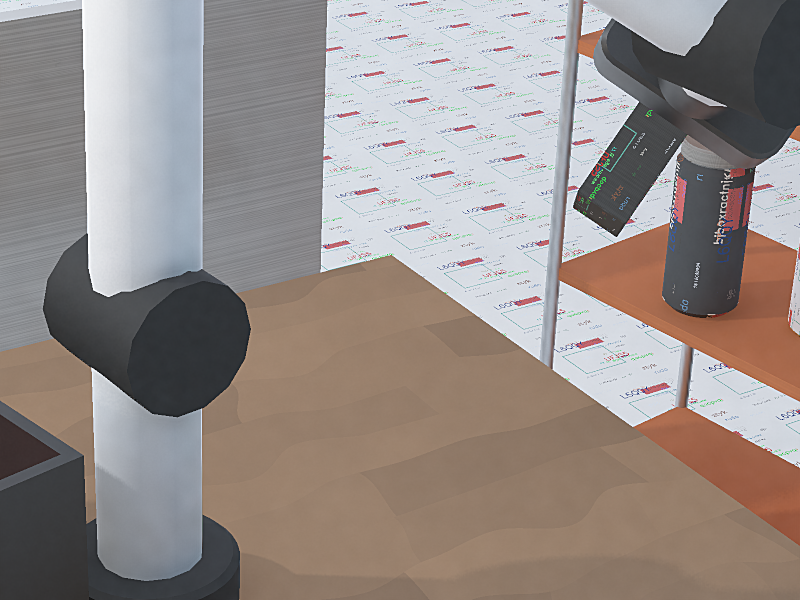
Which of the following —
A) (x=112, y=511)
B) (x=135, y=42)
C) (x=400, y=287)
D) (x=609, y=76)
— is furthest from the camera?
(x=400, y=287)

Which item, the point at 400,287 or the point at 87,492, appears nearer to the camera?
the point at 87,492

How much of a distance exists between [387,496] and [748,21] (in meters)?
0.45

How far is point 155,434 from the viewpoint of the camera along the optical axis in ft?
3.76

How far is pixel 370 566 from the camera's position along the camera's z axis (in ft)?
4.18

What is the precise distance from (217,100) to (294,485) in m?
0.43

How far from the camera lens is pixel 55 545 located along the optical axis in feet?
3.48

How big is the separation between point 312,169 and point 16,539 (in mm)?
756

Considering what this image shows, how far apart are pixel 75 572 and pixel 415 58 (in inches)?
122.64

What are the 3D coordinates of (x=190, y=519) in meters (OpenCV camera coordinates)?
(-0.121, 0.127, 1.186)

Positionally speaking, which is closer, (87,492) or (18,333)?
(87,492)

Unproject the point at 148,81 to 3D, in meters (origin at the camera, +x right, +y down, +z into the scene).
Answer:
(-0.129, -0.112, 1.051)

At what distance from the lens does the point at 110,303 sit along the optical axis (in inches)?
43.65

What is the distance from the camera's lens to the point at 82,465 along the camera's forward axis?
3.459 ft

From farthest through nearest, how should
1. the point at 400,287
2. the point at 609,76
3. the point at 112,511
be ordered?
the point at 400,287 → the point at 609,76 → the point at 112,511

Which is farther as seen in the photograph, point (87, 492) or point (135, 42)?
point (87, 492)

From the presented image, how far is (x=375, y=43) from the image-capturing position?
4.19m

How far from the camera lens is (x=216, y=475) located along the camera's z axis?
1.36m

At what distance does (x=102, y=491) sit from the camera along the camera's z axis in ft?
3.86

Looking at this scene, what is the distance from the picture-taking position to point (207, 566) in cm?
120.5

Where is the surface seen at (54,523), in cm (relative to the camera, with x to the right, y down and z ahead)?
(-17.7, 11.5, 105.5)

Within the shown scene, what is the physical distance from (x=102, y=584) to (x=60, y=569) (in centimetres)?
11.8

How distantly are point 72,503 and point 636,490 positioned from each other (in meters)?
0.45
